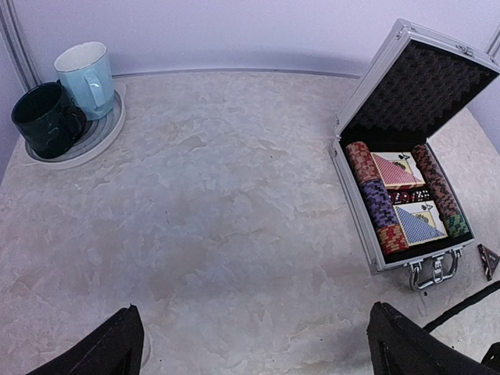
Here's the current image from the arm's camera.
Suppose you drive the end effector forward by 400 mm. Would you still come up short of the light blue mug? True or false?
false
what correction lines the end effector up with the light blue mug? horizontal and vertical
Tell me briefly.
Roughly 234 mm left and 73 mm up.
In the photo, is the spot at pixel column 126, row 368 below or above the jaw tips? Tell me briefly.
In the photo, the spot at pixel column 126, row 368 is below the jaw tips.
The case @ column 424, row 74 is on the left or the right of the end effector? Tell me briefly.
Pretty sure it's right.
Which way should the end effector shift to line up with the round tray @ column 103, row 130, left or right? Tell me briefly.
Going by the photo, left.
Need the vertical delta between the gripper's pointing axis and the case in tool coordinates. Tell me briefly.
Offset is 93 mm up.
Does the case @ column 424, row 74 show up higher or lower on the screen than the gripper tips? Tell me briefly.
In the picture, the case @ column 424, row 74 appears higher than the gripper tips.
